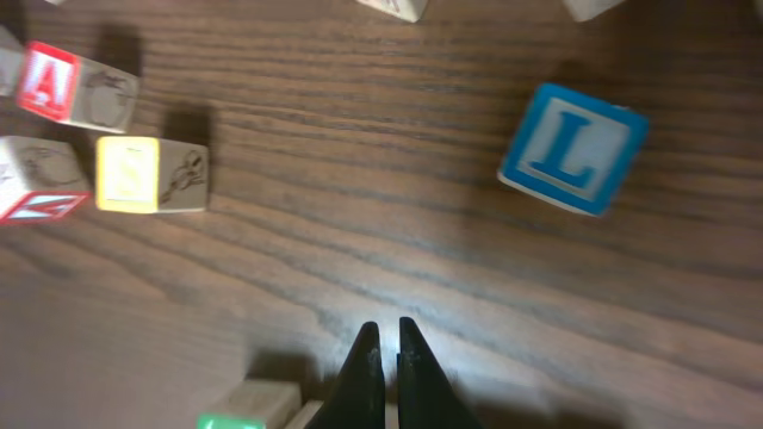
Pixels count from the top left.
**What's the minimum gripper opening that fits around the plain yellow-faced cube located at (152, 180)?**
1.1 in

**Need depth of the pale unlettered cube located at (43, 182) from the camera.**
6.9 in

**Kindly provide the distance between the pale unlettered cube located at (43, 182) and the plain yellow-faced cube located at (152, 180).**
2.8 in

